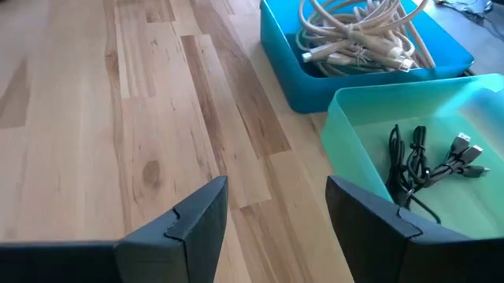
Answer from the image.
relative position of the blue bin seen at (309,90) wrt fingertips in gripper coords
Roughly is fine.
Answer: right by 2 in; up by 0 in; forward by 7 in
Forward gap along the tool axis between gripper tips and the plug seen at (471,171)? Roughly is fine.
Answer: 7 in
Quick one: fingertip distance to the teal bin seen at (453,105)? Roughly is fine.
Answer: 14 in
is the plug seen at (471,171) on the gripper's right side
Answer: yes
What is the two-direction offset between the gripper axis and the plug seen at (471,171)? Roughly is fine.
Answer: right by 9 in; down by 3 in
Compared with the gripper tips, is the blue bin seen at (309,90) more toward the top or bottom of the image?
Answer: top
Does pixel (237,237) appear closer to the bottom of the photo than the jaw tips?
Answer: yes
